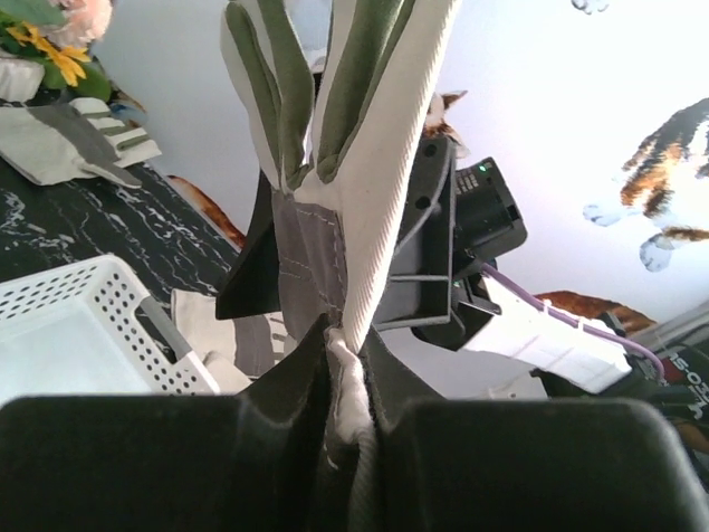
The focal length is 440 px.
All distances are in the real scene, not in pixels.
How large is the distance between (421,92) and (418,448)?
3.15 inches

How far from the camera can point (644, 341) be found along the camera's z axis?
72.0cm

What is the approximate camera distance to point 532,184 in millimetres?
684

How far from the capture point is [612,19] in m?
0.572

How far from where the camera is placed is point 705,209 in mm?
637

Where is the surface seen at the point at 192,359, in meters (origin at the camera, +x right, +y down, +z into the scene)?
(-0.182, 0.105, 0.487)

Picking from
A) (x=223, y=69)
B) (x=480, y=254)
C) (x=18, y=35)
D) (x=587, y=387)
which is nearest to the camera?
(x=480, y=254)

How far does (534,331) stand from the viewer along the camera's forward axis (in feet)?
1.320

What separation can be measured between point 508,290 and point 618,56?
0.408m

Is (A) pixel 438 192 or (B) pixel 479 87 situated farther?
(B) pixel 479 87

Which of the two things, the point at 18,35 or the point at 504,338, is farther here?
the point at 18,35

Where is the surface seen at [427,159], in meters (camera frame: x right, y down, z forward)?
(0.039, -0.057, 0.235)

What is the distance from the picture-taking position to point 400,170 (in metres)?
0.097

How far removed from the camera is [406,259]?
0.740 feet

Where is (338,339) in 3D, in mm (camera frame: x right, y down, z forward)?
(-4, 17, 104)

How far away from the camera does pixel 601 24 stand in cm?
57.7

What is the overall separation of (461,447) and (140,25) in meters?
0.898

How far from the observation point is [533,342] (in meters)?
0.411

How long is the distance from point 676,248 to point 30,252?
892 millimetres

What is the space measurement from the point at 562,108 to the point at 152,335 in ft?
2.065

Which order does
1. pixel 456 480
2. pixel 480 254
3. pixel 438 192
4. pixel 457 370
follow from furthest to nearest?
1. pixel 457 370
2. pixel 480 254
3. pixel 438 192
4. pixel 456 480

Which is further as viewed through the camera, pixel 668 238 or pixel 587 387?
pixel 668 238
